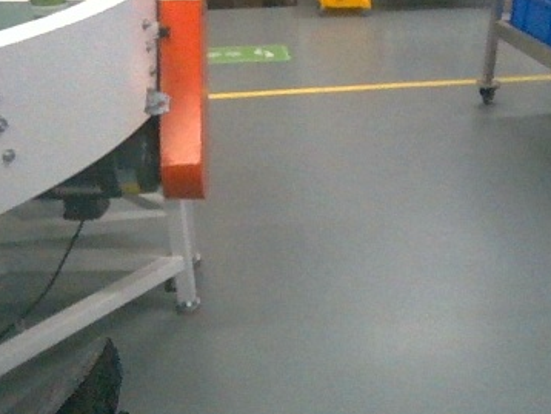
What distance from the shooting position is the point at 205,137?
131.9 centimetres

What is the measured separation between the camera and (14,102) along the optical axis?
904 millimetres

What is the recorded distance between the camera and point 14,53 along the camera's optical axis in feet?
2.894

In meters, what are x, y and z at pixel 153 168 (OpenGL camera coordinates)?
(-0.241, 0.076, -1.265)

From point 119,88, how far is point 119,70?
3.2 cm

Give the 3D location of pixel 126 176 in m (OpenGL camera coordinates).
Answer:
(-0.293, 0.061, -1.267)

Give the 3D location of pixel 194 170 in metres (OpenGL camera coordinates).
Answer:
(-0.157, 0.072, -1.249)

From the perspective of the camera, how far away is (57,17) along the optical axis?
0.980 meters

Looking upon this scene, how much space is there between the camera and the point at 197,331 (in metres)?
1.590

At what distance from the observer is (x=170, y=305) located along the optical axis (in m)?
1.680

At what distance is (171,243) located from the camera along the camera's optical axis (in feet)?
5.082

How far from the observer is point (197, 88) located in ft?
4.081

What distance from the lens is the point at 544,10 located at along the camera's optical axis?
2.300 metres
